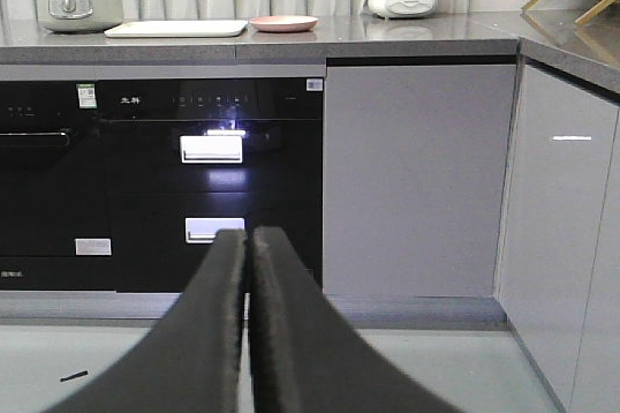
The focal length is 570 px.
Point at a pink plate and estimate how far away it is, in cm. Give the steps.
Pixel: (280, 23)
Endpoints: (250, 23), (315, 23)
Size in pixels = 315 - 250 = 65 px
Real size ~ 18.2 cm
Distance = focal length * real size / size in pixels = 570 * 18.2 / 65 = 159.6 cm
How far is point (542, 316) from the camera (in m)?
1.310
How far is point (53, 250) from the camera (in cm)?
164.2
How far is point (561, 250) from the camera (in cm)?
120.4
